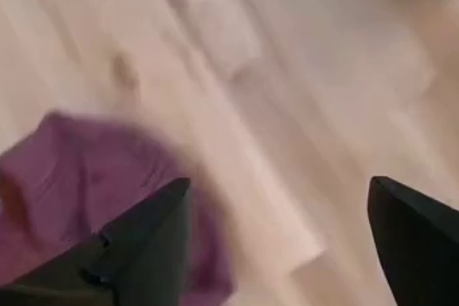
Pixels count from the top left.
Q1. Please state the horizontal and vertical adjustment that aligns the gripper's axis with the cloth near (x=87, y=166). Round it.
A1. left 0.13 metres, then down 0.10 metres

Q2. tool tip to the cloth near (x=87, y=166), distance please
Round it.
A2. 0.26 metres

